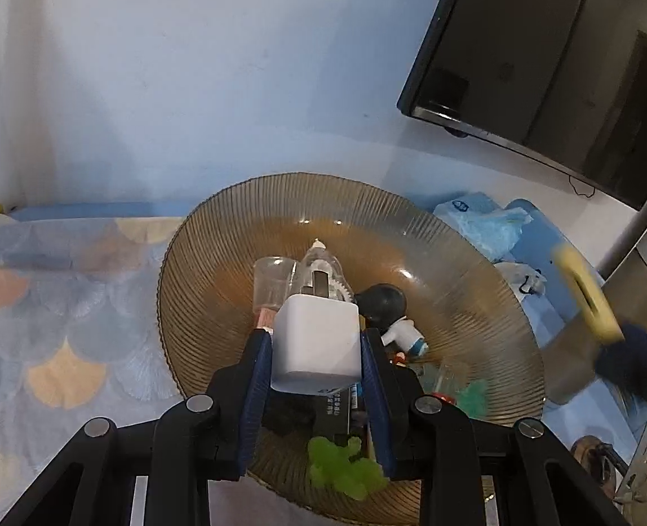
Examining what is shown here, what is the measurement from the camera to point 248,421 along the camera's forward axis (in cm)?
8.0

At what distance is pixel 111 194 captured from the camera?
28.4 cm

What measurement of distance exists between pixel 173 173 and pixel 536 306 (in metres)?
0.465

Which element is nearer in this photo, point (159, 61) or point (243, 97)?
point (159, 61)

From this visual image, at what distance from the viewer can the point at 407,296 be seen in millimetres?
312

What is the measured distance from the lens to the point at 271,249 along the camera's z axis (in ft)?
0.890

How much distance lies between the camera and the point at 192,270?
0.200 meters

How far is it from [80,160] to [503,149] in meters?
0.532

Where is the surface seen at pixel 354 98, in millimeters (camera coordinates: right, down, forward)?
(31, -162, 315)

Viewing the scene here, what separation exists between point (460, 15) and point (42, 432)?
0.377m

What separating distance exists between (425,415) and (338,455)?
111 mm

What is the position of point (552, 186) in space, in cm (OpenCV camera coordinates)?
(46.3, -14.8, 57.8)

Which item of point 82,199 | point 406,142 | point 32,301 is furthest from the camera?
point 406,142

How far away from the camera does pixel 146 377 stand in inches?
7.60

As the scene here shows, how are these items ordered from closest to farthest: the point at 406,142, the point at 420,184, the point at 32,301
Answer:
the point at 32,301
the point at 406,142
the point at 420,184

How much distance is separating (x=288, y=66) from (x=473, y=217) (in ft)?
0.888

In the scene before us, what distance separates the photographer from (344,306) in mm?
121

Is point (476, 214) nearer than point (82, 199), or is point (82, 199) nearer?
point (82, 199)

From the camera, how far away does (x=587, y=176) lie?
39.0 centimetres

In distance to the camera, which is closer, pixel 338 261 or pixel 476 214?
pixel 338 261

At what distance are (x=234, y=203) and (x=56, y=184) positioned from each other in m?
0.191

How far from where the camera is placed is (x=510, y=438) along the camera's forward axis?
0.067m

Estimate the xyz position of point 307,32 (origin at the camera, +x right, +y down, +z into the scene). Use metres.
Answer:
(-0.012, -0.196, 0.249)
